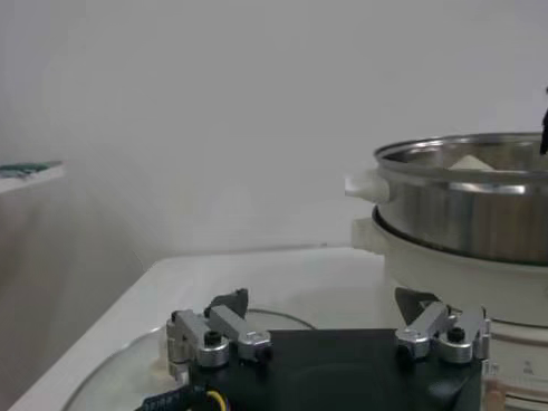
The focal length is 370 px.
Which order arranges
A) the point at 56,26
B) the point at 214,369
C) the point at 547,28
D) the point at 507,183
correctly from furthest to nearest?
the point at 56,26, the point at 547,28, the point at 507,183, the point at 214,369

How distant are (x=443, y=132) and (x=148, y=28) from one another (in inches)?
22.29

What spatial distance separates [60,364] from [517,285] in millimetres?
510

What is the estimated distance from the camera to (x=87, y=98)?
725 mm

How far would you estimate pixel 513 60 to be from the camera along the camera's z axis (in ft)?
2.020

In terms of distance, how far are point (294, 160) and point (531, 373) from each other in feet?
1.684

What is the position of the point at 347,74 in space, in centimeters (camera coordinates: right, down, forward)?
(13.4, -23.5, 65.7)

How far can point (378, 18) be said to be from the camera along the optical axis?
0.626 m

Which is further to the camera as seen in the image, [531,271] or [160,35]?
[160,35]

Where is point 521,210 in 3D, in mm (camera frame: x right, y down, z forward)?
(185, 4, 260)

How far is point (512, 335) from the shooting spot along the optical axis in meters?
0.285

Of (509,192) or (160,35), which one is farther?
(160,35)

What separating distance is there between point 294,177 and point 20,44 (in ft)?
1.828

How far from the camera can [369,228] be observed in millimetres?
410

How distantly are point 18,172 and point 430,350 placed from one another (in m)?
0.608

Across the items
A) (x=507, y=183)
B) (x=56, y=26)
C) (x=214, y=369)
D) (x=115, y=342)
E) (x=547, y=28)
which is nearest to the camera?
(x=214, y=369)

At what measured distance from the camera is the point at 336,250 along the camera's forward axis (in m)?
0.723

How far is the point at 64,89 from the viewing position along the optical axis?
0.725 meters

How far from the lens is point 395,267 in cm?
36.6

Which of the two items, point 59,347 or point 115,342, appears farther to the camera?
point 59,347

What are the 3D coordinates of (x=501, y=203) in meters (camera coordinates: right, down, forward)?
(0.173, -0.001, 0.266)

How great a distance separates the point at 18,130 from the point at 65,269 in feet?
0.994

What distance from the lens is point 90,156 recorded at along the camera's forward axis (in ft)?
2.486
